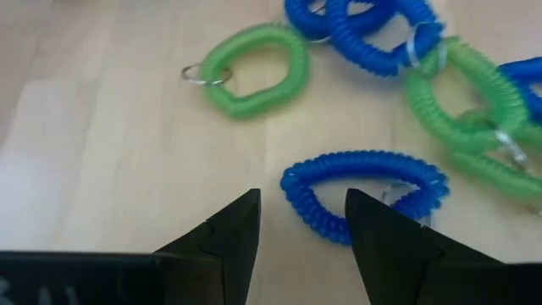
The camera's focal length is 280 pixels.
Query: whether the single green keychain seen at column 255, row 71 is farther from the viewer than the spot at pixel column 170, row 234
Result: Yes.
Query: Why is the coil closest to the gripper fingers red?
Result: It isn't red; the coil closest to the gripper fingers is blue.
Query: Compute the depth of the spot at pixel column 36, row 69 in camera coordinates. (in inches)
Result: Approximately 6.2in.
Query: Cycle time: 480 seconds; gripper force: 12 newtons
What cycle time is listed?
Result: The listed cycle time is 480 seconds.
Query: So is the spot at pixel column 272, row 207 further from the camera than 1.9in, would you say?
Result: Yes.
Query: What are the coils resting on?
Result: The coils are on a pale, wood-look surface.
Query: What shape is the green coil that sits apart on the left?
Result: A rounded, uneven loop
